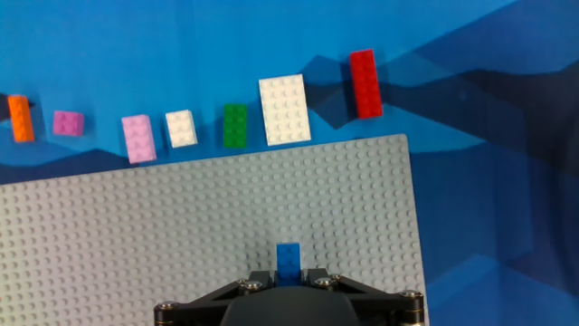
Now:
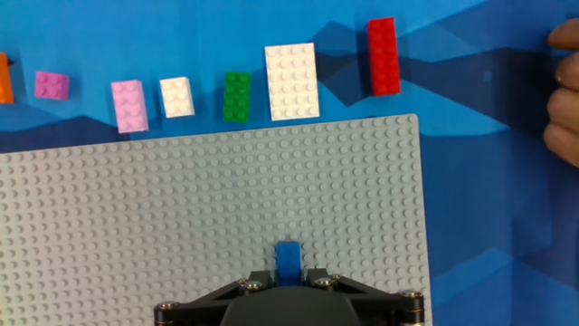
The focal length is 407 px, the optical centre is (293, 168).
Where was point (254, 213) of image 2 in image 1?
[255, 230]
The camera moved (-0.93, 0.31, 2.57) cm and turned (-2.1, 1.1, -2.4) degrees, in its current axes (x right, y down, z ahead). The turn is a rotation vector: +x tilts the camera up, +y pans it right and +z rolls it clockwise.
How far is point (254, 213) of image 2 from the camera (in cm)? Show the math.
Match in image 1: (255, 230)
Lens distortion: small
With the camera's turn undone = (255, 230) rotated by (2.1, -1.1, 2.4) degrees = (245, 213)
Parallax in x = 245 − 254 = -9 px, too small to triangulate
Estimated depth ≈ 28.1 cm
